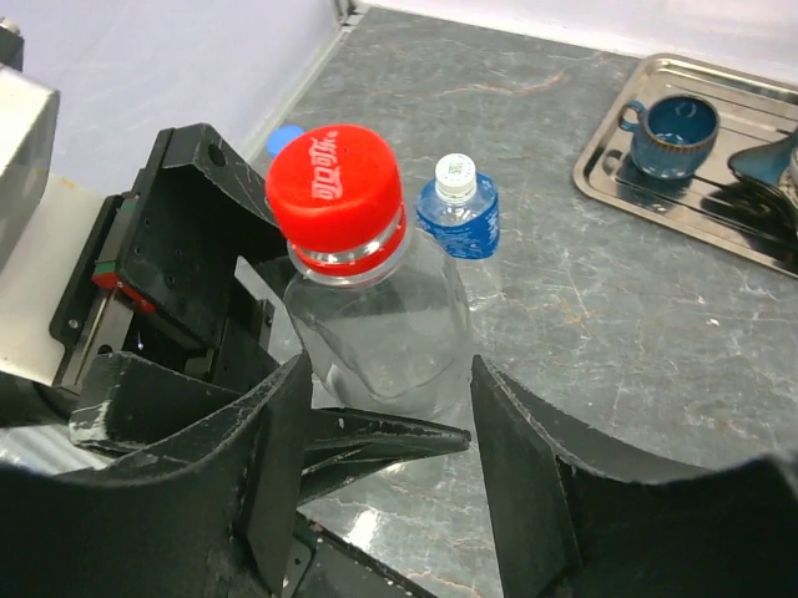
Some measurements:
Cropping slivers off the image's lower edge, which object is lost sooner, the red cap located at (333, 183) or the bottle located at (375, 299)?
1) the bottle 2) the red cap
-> 1
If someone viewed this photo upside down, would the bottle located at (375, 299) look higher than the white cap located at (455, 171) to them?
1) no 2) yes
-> 2
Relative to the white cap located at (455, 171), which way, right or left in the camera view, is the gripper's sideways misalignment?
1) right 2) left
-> 2
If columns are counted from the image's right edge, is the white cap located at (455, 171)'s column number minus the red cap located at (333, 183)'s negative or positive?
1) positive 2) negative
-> 2
